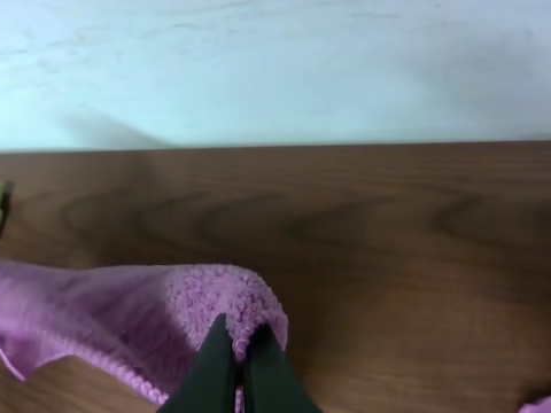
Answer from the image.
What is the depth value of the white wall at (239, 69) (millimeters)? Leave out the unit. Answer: 378
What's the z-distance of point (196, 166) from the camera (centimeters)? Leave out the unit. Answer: 45.1
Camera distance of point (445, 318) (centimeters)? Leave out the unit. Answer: 32.0
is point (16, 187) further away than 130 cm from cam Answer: no
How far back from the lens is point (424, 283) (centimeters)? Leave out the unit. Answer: 33.6
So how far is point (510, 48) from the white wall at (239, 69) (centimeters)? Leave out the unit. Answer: 23.6
